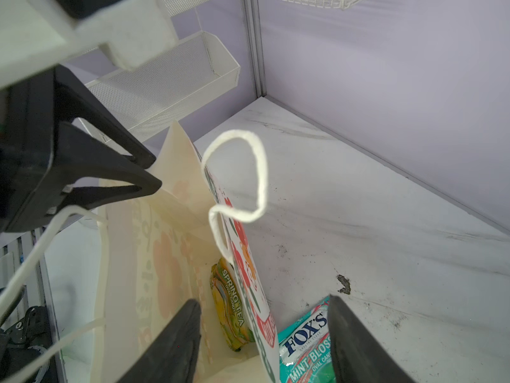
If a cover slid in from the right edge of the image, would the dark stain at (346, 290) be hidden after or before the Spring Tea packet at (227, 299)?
before
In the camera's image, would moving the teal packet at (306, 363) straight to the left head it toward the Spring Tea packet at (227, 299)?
yes
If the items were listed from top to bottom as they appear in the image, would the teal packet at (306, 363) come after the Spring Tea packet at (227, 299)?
yes
